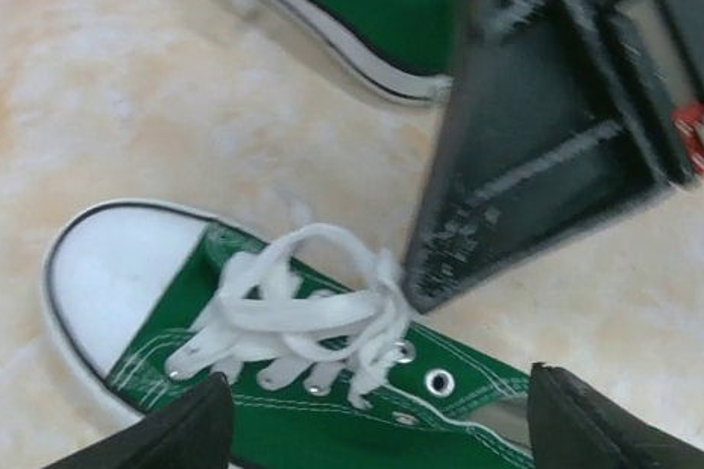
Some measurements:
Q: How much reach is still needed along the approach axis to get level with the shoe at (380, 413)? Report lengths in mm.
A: 37
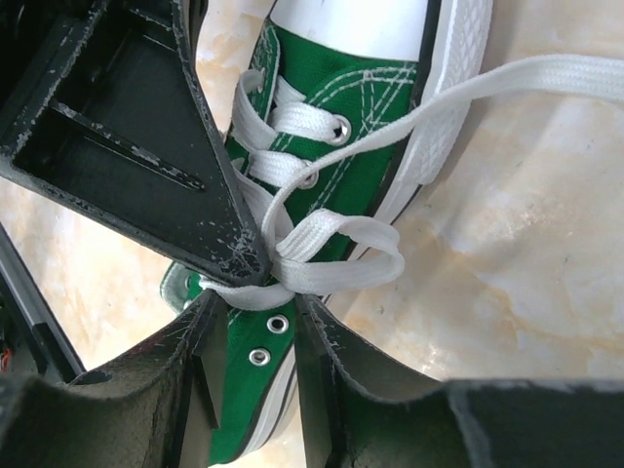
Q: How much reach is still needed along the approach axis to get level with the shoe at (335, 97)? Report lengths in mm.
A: 38
